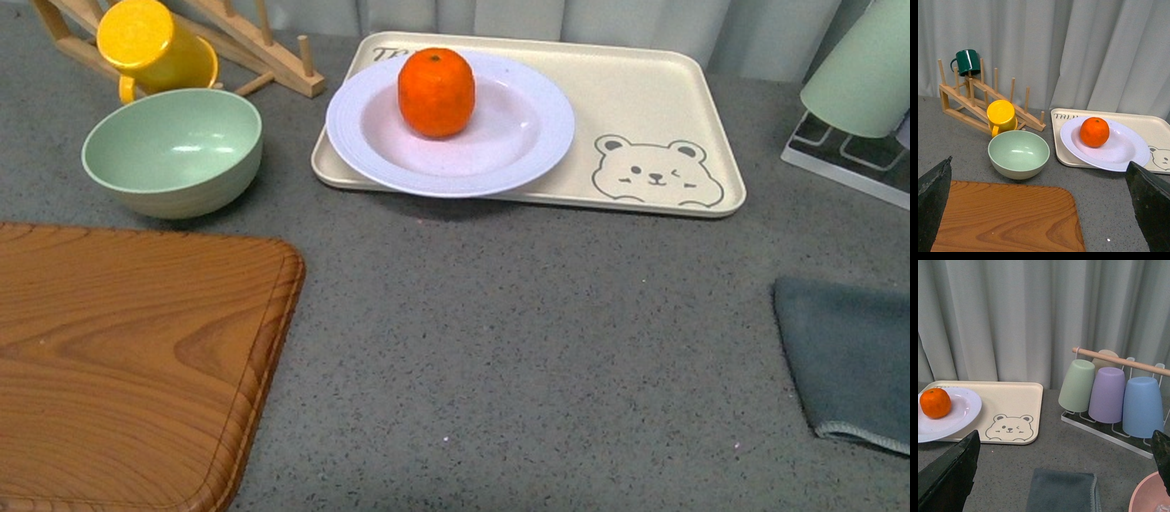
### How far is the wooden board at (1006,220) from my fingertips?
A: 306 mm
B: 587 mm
A

